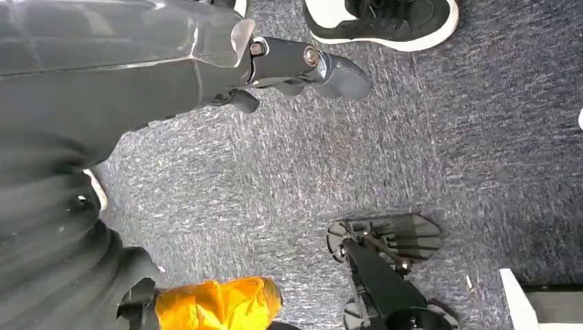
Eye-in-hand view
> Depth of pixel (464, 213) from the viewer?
Depth: 54.3 cm.
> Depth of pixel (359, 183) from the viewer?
Depth: 63.0 cm.
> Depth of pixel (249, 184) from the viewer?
Depth: 77.0 cm.
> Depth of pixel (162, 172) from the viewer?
Depth: 92.3 cm.
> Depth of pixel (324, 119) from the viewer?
Depth: 65.2 cm.
